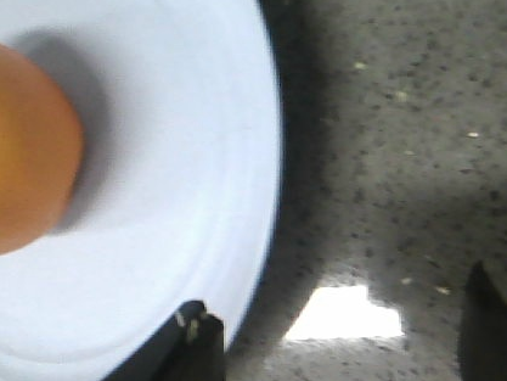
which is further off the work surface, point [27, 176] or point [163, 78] point [27, 176]
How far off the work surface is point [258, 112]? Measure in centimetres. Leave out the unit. 2.2
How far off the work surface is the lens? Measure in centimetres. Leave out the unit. 18.5
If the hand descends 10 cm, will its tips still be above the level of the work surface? No.
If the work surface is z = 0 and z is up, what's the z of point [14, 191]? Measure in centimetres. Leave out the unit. 4.2
